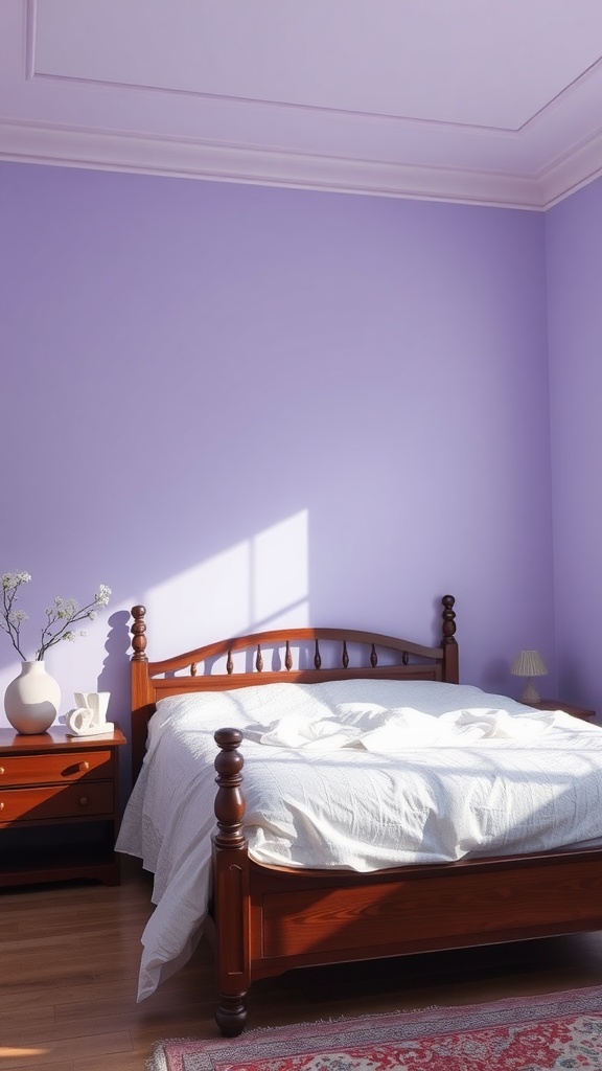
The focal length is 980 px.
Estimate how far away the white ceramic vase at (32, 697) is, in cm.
366.8
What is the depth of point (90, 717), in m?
3.69
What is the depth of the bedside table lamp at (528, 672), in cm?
429.3
